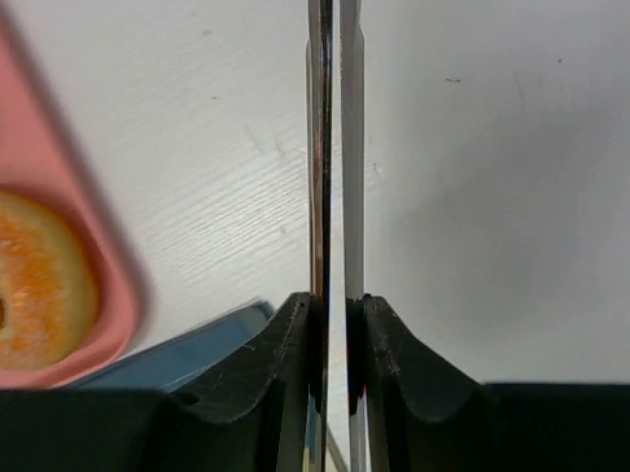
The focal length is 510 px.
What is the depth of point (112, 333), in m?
0.27
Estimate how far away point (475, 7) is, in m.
0.23
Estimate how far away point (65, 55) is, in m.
0.26
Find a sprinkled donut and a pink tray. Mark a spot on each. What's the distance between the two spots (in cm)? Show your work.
Sprinkled donut: pixel (11, 287), depth ≈ 23.8 cm
Pink tray: pixel (17, 151), depth ≈ 26.3 cm
Difference across the image ≈ 6.9 cm
Depth difference = 26.3 − 23.8 = 2.5 cm
Total distance = √(difference across the image² + depth difference²) = √(6.9² + 2.5²) = 7.3 cm
